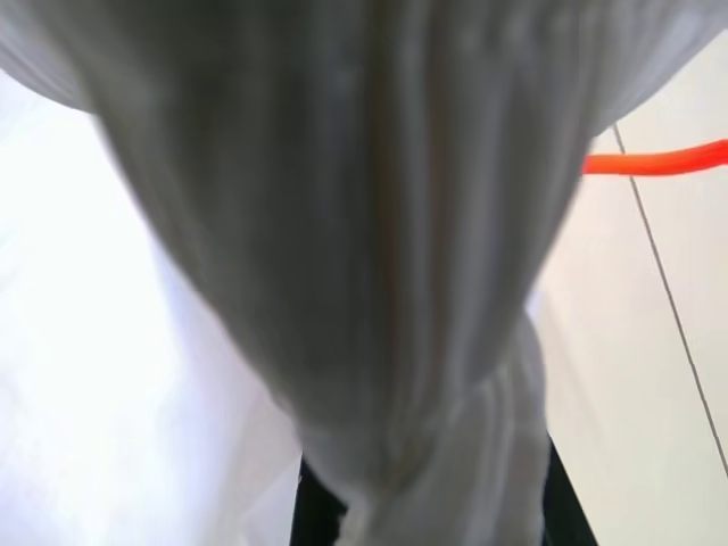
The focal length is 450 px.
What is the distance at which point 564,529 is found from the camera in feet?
0.21
